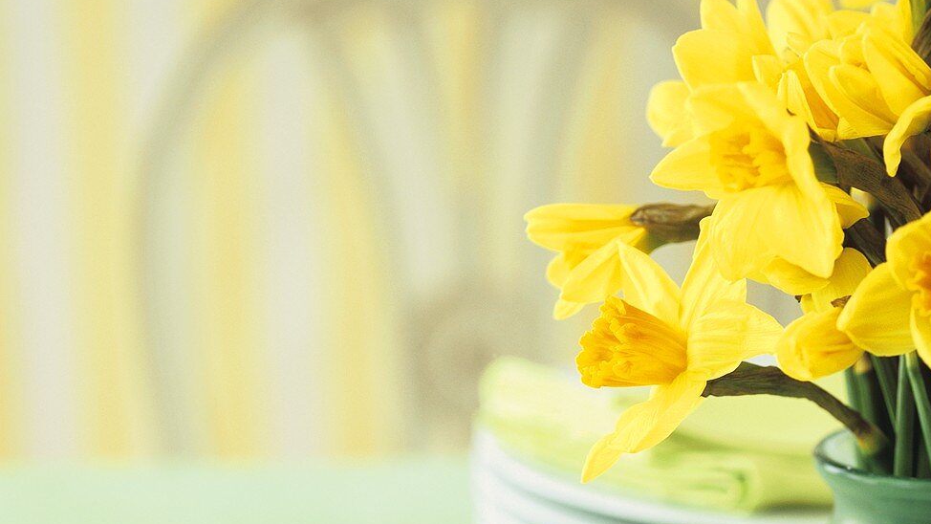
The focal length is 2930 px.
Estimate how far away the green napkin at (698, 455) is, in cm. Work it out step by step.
Edge pixels: (476, 419), (818, 471)
True size ≈ 17.3 cm
Size in the image = √((818 − 476)² + (471 − 419)²) = 346 px
Depth = focal length × true size ÷ size in the image = 2930 × 17.3 ÷ 346 = 146.5 cm
